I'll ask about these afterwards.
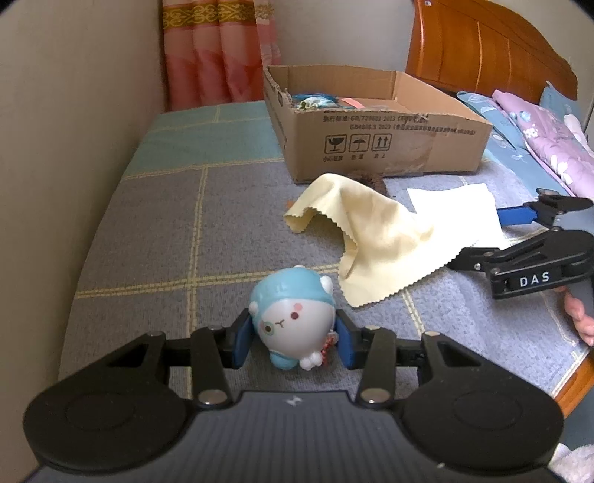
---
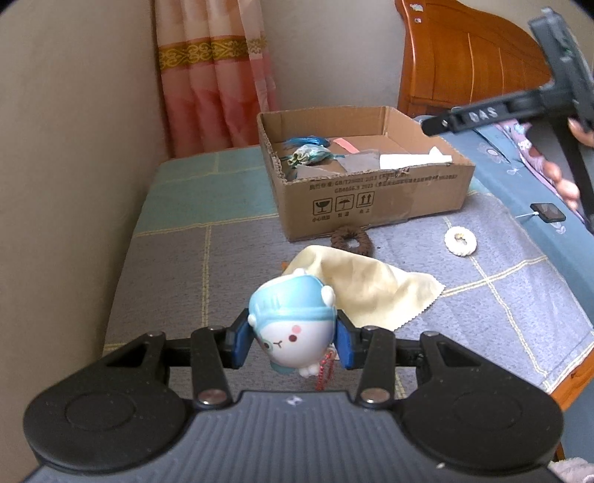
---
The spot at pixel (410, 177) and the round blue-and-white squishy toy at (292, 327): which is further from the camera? The spot at pixel (410, 177).
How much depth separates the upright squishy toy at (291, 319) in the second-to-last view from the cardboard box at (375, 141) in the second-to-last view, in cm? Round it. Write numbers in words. Twelve centimetres.
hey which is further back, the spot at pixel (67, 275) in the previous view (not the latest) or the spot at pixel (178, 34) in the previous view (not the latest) The spot at pixel (178, 34) in the previous view (not the latest).
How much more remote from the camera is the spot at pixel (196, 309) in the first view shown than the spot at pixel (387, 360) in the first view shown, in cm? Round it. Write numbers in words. Nine centimetres.
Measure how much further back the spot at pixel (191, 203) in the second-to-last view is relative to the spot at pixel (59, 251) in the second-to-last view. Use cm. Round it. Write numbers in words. Seven centimetres.
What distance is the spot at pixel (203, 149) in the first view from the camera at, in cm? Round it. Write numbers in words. Thirty-one centimetres.
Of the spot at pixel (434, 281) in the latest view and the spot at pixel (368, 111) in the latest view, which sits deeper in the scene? The spot at pixel (368, 111) in the latest view.
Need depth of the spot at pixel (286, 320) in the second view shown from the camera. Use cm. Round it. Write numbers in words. Twelve centimetres.
